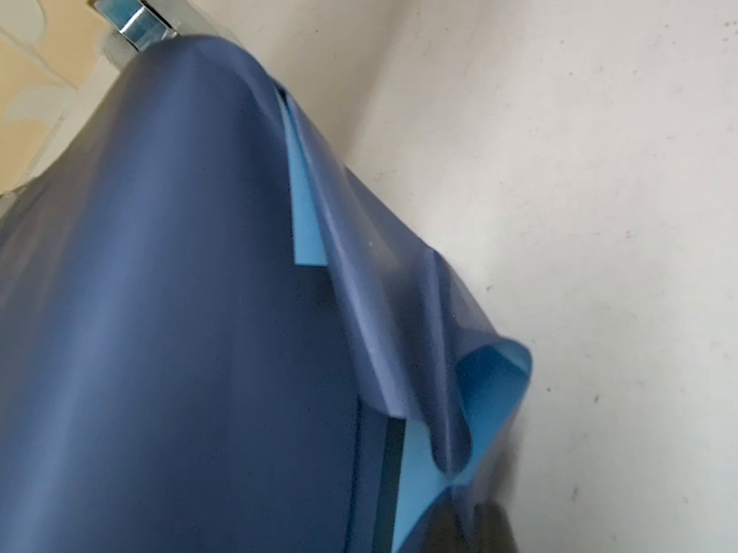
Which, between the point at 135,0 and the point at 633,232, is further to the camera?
the point at 135,0

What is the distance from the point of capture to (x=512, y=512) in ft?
0.404

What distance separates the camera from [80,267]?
108 millimetres

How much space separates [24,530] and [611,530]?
0.331 ft

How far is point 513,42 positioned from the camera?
0.187 metres

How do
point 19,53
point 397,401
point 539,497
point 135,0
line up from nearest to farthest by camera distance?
1. point 397,401
2. point 539,497
3. point 135,0
4. point 19,53

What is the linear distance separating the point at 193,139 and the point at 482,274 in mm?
81

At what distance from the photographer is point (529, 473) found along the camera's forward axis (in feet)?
0.405

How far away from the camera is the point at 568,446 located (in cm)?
11.9

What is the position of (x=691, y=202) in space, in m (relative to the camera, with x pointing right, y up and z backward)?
(0.078, 0.017, -0.119)

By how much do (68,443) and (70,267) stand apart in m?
0.029

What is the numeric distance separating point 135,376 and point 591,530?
92mm

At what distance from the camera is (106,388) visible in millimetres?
103

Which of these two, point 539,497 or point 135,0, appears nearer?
point 539,497

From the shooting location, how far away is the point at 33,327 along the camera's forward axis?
108mm

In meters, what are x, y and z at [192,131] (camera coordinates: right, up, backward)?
(-0.035, 0.029, -0.120)

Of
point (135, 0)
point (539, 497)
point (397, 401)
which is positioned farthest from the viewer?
point (135, 0)

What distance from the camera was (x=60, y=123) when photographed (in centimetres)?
58.1

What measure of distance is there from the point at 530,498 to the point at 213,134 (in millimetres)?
102

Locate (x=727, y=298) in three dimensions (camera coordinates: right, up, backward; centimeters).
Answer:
(7.8, -0.5, -10.6)

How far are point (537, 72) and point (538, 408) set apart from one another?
0.105 meters

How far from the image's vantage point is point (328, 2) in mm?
306
